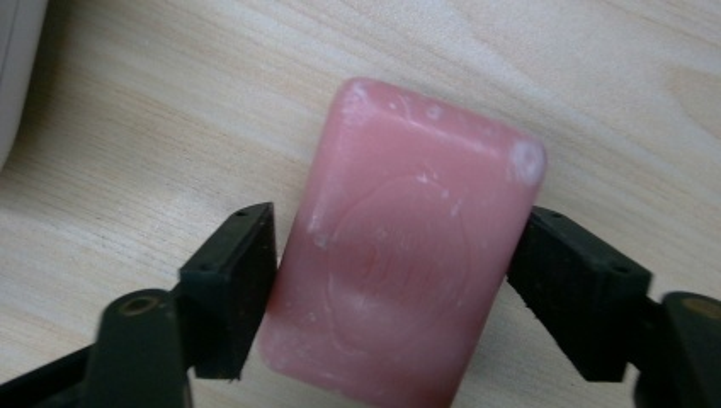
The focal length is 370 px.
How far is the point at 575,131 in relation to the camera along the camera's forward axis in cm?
10.8

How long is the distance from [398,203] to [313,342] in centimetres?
3.3

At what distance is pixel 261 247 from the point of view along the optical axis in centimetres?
7.9

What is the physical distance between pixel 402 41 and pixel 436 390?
0.298ft

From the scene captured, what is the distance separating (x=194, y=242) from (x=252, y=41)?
64 millimetres

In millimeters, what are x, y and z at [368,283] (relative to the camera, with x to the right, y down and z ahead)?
(2, 16, 73)

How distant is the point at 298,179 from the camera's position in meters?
0.113

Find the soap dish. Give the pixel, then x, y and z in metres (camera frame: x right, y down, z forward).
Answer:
(19,70), at (-0.082, -0.032, 0.089)

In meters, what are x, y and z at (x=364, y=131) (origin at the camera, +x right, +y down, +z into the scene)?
(0.001, -0.014, 0.072)

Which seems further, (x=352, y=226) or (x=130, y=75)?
(x=130, y=75)

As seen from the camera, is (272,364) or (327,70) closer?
(272,364)

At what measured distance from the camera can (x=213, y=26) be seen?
108 millimetres

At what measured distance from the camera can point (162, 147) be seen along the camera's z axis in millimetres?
113

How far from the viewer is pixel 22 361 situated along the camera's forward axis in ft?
0.407

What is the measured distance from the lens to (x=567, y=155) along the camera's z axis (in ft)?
0.357

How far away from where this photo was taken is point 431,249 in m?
0.072
